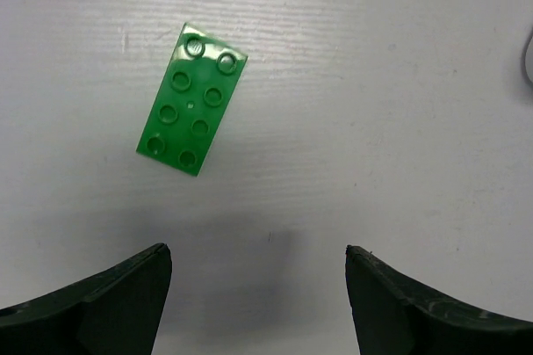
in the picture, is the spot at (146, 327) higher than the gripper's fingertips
no

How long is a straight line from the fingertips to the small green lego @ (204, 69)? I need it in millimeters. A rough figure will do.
88

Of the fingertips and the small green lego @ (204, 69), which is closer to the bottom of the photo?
the fingertips

